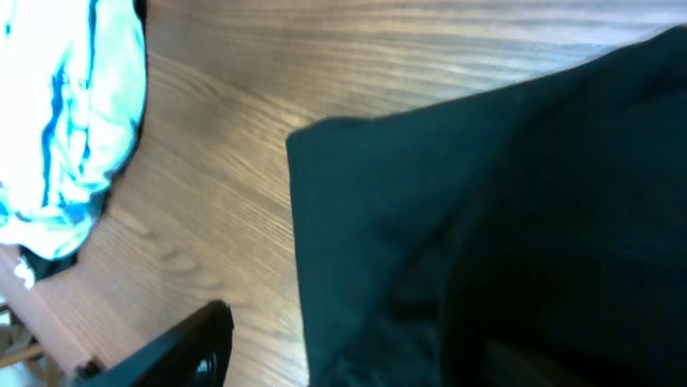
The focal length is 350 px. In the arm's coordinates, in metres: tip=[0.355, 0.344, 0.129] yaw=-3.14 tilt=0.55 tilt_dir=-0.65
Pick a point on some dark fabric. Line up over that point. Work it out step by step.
Dark fabric: at (490, 208)
Spot straight below the gripper: (433, 231)
Offset right in the picture ≈ 0.030 m
Offset up in the picture ≈ 0.017 m
Picture right, in the arm's axes = (cos(yaw), sin(yaw)) = (cos(-3.14), sin(-3.14)) = (-1.000, -0.002)
Picture up, in the arm's axes = (-sin(yaw), cos(yaw)) = (0.002, -1.000)
Move = offset right × picture right + offset up × picture up = 0.030 × (-1.000, -0.002) + 0.017 × (0.002, -1.000) = (-0.030, -0.017) m
New position = tip + move = (0.355, 0.344) + (-0.030, -0.017) = (0.325, 0.327) m
Distance to move = √((-0.030)² + (-0.017)²) = 0.034 m
Lined up before moving (within 0.02 m)? 0.034 ≥ 0.02, so no
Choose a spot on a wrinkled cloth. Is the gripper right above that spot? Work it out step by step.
Wrinkled cloth: at (72, 46)
Spot straight below the gripper: (433, 231)
Offset right in the picture ≈ -0.329 m
Offset up in the picture ≈ 0.143 m
Picture right, in the arm's axes = (cos(yaw), sin(yaw)) = (cos(-3.14), sin(-3.14)) = (-1.000, -0.002)
Picture up, in the arm's axes = (-sin(yaw), cos(yaw)) = (0.002, -1.000)
Move = offset right × picture right + offset up × picture up = -0.329 × (-1.000, -0.002) + 0.143 × (0.002, -1.000) = (0.329, -0.142) m
New position = tip + move = (0.355, 0.344) + (0.329, -0.142) = (0.684, 0.202) m
Distance to move = √(0.329² + (-0.142)²) = 0.358 m
Lined up (within 0.02 m)? 0.358 ≥ 0.02, so no
